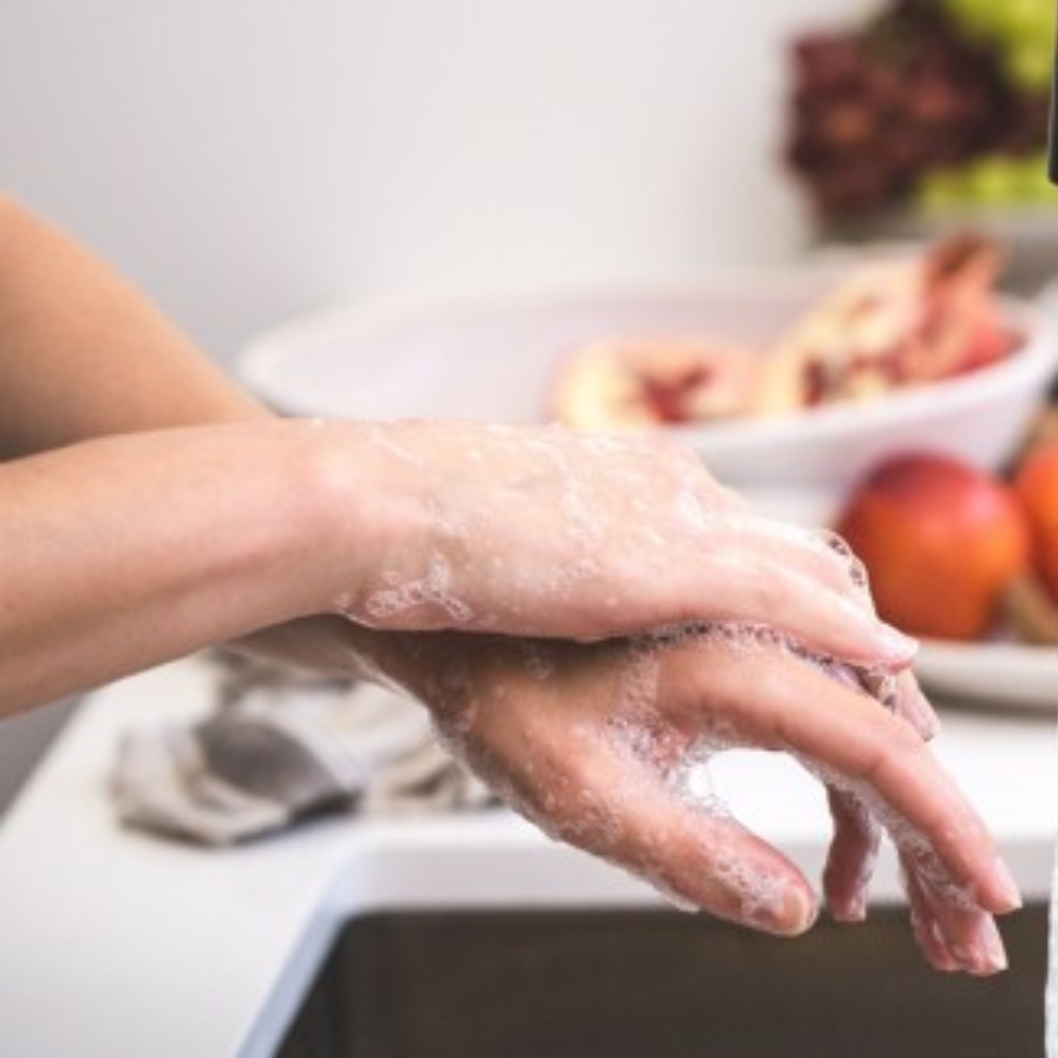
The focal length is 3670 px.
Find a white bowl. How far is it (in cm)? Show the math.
Position in the image: (560, 324)
Edge pixels: (253, 344), (1036, 403)
Apparent span = sqrt((1036 - 253)^2 + (403 - 344)^2) = 785 px
Real span: about 30.9 cm
Depth = focal length * real span / apparent span = 3670 * 30.9 / 785 = 144.5 cm
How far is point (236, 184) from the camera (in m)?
1.576
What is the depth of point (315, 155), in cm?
158.1
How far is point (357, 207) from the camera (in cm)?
158.9
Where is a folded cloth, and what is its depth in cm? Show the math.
Position in the image: (285, 759)
Edge pixels: (112, 775), (462, 765)
Apparent span = sqrt((462 - 112)^2 + (775 - 765)^2) = 350 px
Real span: about 11.0 cm
Depth = focal length * real span / apparent span = 3670 * 11.0 / 350 = 115.3 cm
